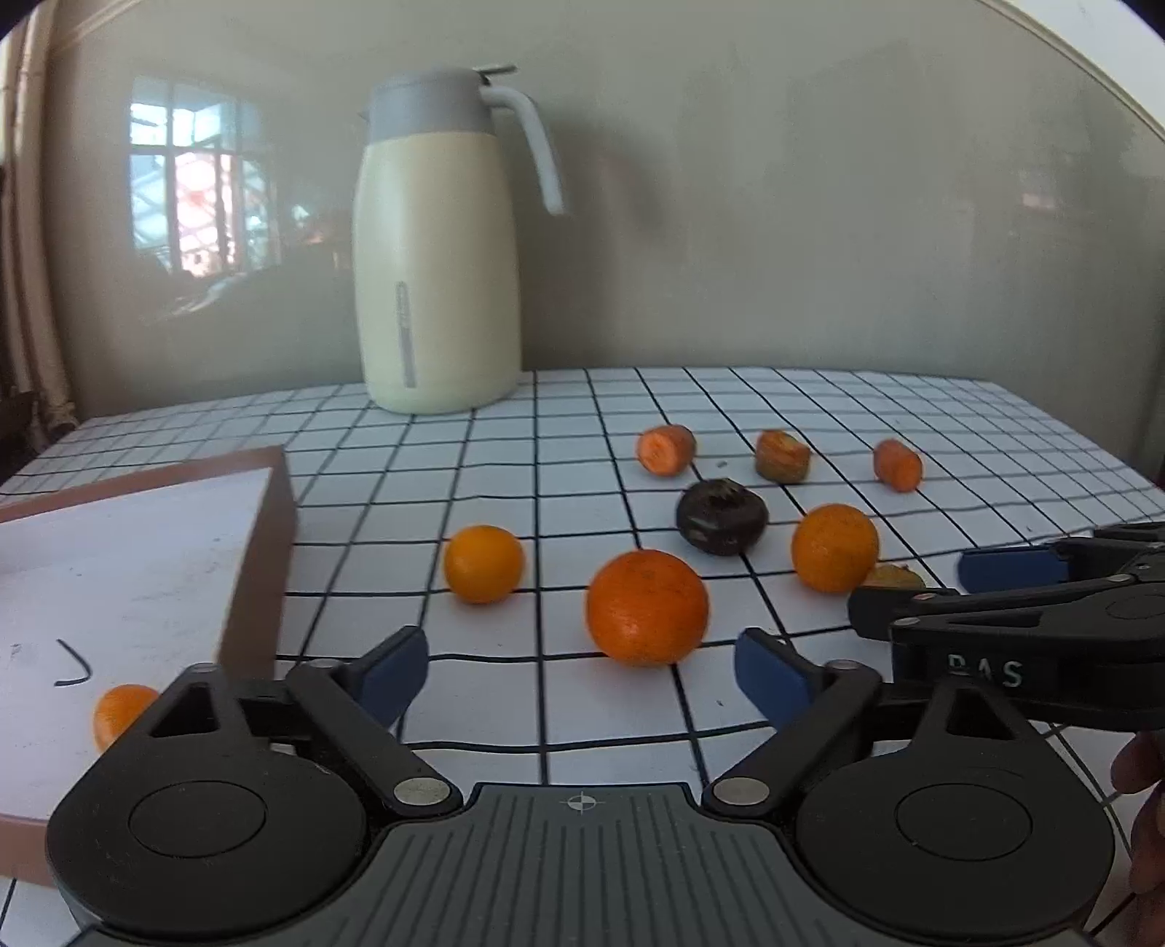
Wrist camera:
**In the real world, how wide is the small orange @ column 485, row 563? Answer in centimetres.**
3

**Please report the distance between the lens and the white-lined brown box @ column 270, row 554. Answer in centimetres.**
20

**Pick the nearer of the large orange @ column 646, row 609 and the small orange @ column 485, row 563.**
large orange

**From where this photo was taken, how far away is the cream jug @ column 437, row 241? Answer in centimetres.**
34

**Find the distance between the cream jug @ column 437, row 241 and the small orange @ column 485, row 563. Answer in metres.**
0.26

